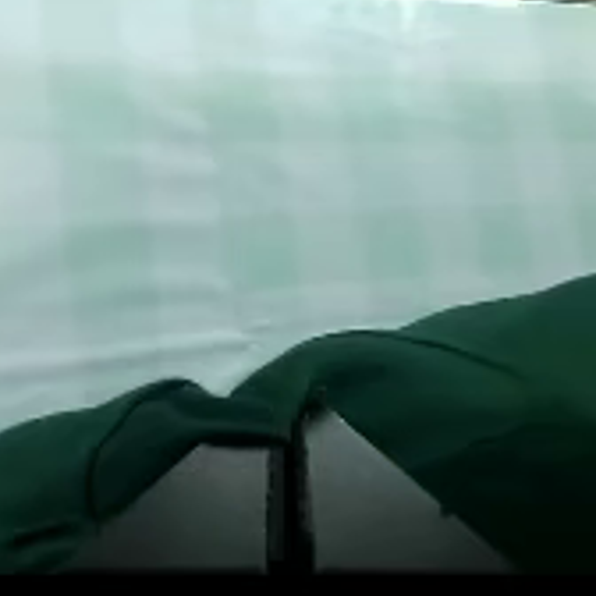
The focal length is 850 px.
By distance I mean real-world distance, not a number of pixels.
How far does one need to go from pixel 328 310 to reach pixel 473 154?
0.478 feet

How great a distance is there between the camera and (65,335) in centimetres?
39.5

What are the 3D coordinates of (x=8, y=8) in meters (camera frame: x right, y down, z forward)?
(-0.142, -0.142, 0.417)

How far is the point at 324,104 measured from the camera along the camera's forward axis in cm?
48.1

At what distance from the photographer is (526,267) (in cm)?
51.5

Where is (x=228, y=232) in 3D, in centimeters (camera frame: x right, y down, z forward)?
(-3.6, -3.4, 44.1)

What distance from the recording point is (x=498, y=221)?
1.687 feet

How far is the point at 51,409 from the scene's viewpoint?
385 millimetres

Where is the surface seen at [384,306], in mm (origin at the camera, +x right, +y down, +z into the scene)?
(48, 5, 469)

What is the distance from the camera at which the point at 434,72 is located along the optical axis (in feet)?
1.70

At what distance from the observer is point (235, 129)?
1.490ft

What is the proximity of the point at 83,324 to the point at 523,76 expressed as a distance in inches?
12.88

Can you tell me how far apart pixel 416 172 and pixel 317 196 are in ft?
0.23

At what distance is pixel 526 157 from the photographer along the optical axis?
1.754ft

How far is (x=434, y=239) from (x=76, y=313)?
20.9 centimetres

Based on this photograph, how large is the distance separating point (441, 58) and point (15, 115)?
0.26m

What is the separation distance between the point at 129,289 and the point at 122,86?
0.346 feet

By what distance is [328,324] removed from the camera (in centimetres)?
45.2
